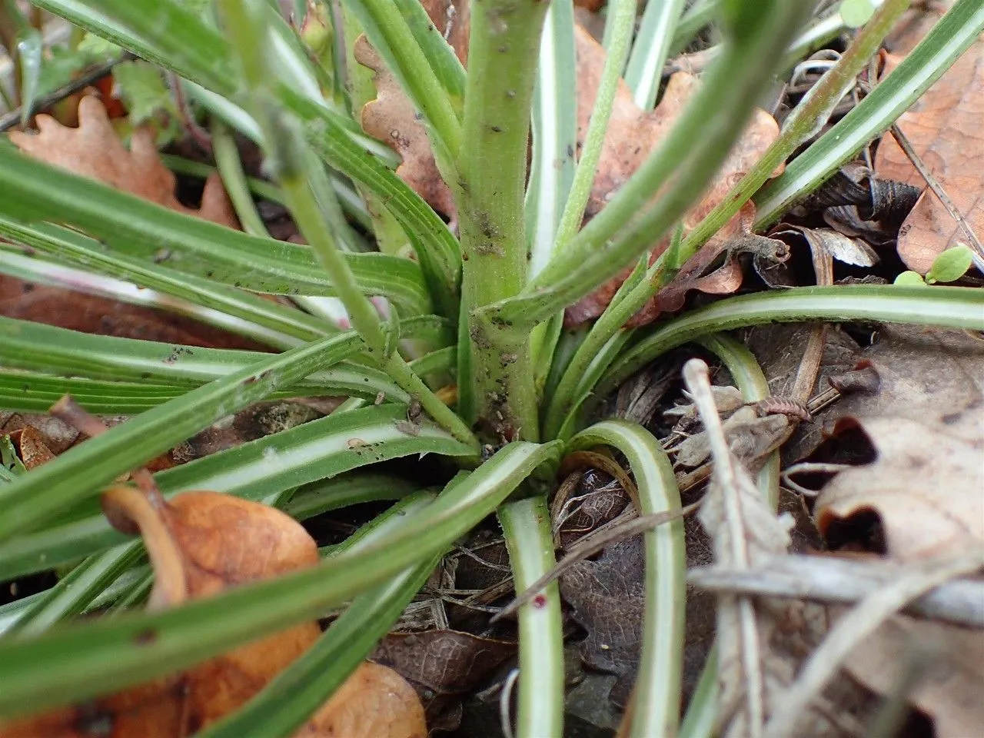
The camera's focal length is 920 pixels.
The orange-brown fallen leaf located at column 612, row 162 measures six centimetres across.
Looking through the camera, the small green seedling located at column 942, row 267 is about fifteen centimetres away.
